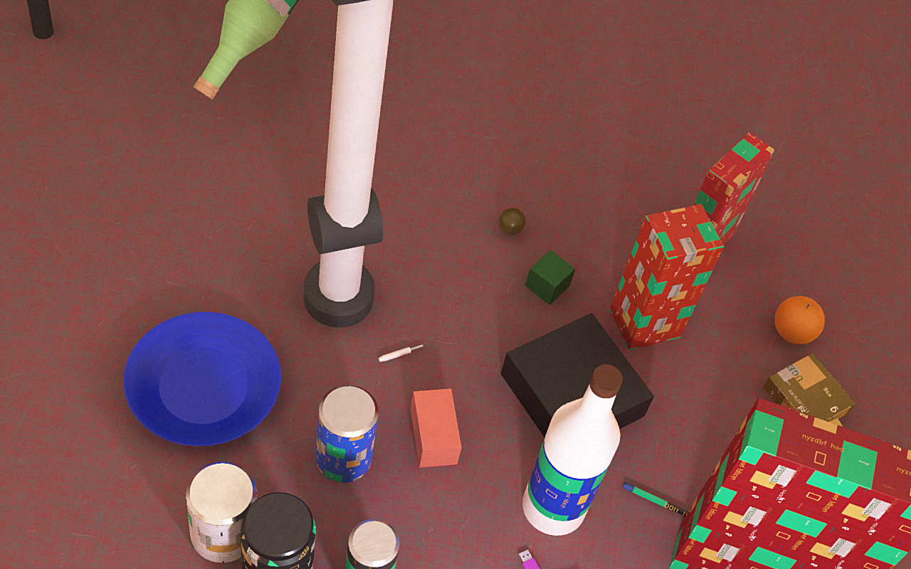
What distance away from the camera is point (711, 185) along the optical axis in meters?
1.69

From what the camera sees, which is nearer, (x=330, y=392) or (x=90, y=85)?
(x=330, y=392)

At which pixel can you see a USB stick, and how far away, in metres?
(528, 560), 1.543 metres

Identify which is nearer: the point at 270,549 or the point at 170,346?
the point at 270,549

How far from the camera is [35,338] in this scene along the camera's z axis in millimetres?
1639

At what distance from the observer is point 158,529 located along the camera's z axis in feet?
4.99

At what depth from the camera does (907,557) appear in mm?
1613

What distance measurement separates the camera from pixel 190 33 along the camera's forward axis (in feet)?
6.39

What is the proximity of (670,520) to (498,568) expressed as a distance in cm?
21.9

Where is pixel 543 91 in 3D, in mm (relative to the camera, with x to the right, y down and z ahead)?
(128, -281, 1967)

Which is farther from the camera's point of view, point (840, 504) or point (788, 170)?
point (788, 170)

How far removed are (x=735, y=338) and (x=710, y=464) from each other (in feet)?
0.64

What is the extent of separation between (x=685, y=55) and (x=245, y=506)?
101.8 centimetres

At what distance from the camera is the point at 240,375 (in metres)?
1.64

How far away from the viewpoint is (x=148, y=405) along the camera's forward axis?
1594 mm

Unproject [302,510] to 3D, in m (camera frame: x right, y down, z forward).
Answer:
(-0.160, 0.236, 1.414)

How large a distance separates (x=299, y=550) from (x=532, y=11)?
1.00m

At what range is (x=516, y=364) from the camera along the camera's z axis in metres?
1.64

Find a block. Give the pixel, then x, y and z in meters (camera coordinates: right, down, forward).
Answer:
[435, 427], at (-0.023, 0.168, 1.587)
